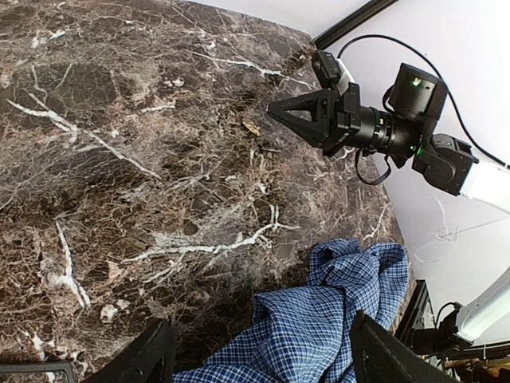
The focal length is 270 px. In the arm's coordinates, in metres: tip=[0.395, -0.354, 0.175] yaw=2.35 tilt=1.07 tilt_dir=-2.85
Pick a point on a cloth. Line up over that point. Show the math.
Cloth: at (296, 342)
Where the gripper would land: (139, 319)
Error right in the picture ~ 0.101 m
Error up in the picture ~ -0.015 m
Picture right, in the arm's axes = (cos(yaw), sin(yaw)) = (cos(2.35), sin(2.35)) = (-0.703, 0.711)
Picture up, in the arm's axes = (-sin(yaw), cos(yaw)) = (-0.711, -0.703)
Move = error right * picture right + error up * picture up = 0.101 * (-0.703, 0.711) + (-0.015) * (-0.711, -0.703) = (-0.060, 0.082) m
Target = tip + move = (0.395, -0.354) + (-0.060, 0.082) = (0.335, -0.272) m
Length of the move = sqrt((-0.060)**2 + 0.082**2) = 0.102 m
Lined up before the move (within 0.02 m)? 0.102 >= 0.02, so no
